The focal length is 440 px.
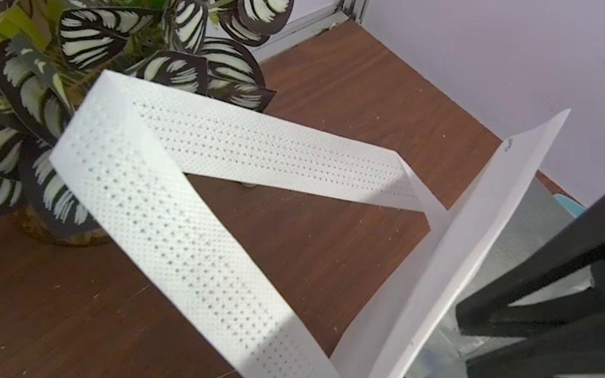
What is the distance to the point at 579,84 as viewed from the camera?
0.595m

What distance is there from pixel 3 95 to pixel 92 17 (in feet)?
0.160

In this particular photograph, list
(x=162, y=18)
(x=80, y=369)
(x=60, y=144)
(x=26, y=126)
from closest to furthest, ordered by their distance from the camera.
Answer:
(x=60, y=144)
(x=26, y=126)
(x=162, y=18)
(x=80, y=369)

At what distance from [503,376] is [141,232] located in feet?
0.412

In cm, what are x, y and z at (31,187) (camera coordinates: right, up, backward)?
(-11.9, -0.1, -21.8)

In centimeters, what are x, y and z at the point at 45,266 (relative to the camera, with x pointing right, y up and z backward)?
(-22.4, -6.7, -42.5)

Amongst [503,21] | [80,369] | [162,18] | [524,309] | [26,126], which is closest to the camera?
[524,309]

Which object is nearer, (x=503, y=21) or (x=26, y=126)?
(x=26, y=126)

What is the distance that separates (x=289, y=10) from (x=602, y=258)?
0.846 feet

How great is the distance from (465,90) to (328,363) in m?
0.681

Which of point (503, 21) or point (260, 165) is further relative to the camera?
point (503, 21)

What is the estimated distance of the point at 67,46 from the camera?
228mm

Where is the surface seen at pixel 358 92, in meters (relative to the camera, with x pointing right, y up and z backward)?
(0.086, 0.128, -0.653)

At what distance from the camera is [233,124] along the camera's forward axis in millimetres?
164

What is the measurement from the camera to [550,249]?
156mm

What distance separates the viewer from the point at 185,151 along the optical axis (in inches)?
5.94

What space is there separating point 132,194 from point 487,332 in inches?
5.49

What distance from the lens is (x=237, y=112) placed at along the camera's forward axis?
0.544 ft

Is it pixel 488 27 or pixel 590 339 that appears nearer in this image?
pixel 590 339

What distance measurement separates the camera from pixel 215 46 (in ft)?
0.970

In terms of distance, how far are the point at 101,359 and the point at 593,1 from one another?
0.673 meters

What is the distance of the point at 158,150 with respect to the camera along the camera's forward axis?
0.127 meters

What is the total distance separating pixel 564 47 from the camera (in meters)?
0.592
